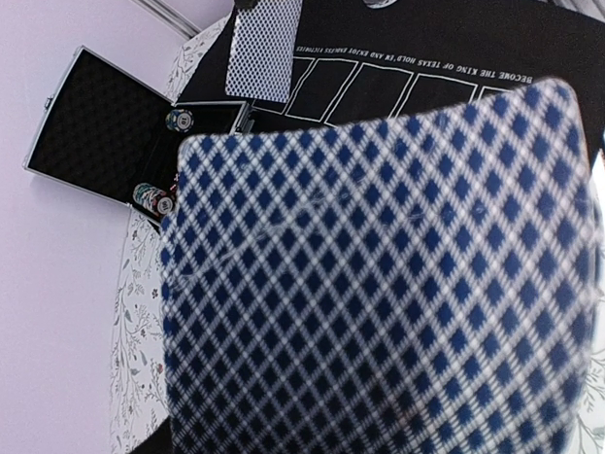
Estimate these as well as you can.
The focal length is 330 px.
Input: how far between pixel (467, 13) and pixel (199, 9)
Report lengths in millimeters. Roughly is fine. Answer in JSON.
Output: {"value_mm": 656}
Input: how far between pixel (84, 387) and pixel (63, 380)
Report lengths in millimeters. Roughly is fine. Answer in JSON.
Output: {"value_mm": 43}
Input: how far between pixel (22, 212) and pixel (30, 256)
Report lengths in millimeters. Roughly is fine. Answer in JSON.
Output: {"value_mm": 73}
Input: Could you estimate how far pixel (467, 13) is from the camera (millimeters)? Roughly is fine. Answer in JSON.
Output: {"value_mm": 294}
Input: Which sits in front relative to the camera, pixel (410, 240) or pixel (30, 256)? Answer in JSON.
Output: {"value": "pixel (410, 240)"}
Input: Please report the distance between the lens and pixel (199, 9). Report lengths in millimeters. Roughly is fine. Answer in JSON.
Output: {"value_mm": 674}
